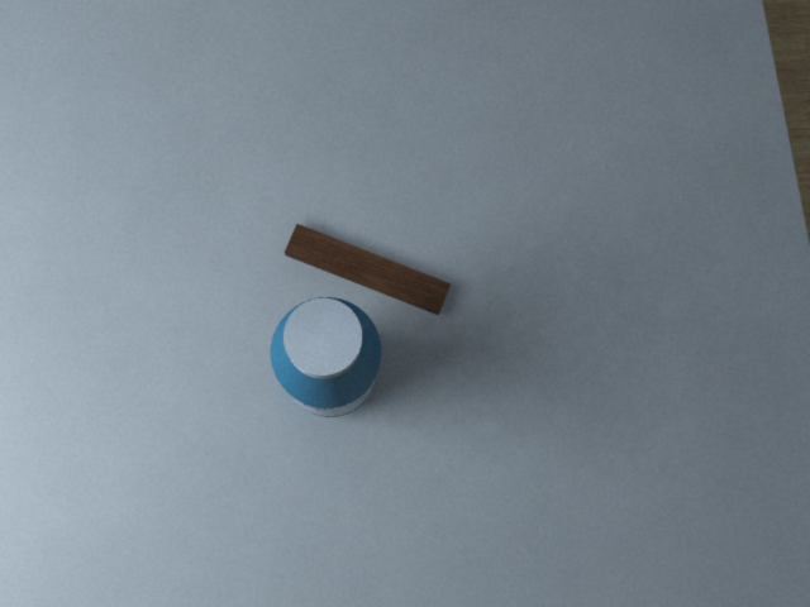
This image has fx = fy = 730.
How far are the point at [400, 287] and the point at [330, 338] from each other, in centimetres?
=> 14 cm
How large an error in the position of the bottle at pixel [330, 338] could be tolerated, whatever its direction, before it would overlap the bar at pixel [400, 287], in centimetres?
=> 3 cm
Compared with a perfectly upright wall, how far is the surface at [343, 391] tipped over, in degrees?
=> 22 degrees
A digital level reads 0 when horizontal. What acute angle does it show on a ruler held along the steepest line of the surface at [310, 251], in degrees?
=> 0 degrees
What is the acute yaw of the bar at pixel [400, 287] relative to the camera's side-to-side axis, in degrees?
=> 21 degrees
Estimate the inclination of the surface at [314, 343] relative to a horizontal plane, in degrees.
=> 0 degrees
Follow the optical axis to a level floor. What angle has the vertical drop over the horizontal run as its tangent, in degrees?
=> 78 degrees
